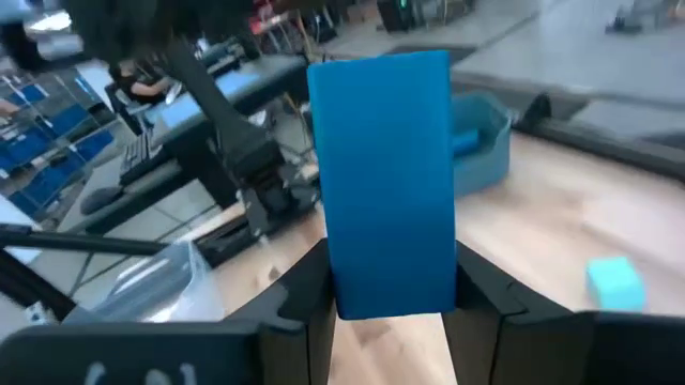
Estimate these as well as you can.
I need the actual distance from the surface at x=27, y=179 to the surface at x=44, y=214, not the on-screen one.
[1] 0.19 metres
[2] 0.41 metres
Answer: 2
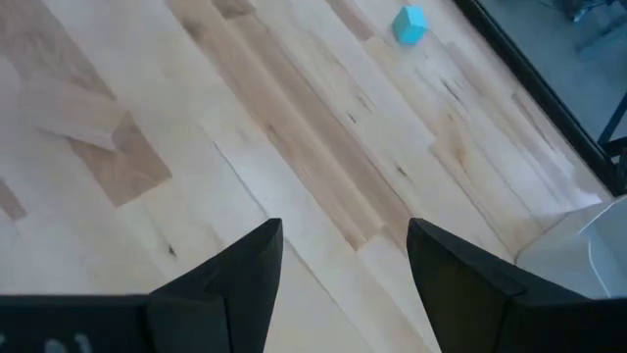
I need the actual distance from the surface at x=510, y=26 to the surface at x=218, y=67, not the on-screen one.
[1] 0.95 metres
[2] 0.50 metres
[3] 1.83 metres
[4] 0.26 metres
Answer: 3
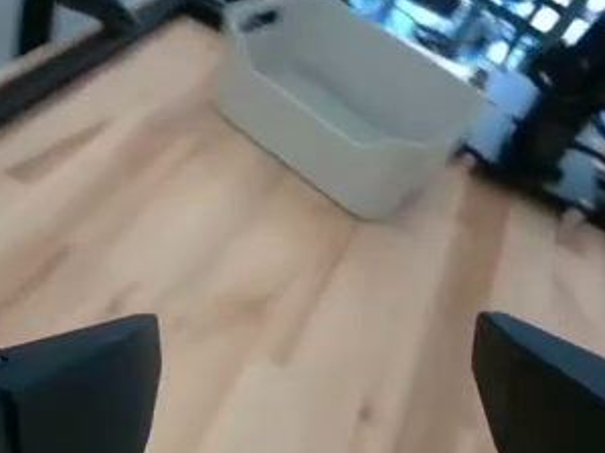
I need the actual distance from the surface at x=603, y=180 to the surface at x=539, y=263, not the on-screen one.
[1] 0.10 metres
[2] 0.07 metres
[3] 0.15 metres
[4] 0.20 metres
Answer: 3
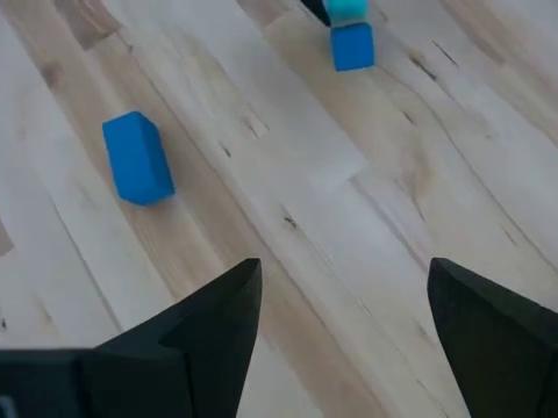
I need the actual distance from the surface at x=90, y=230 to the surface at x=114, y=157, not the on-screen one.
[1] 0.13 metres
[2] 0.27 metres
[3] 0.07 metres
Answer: 3
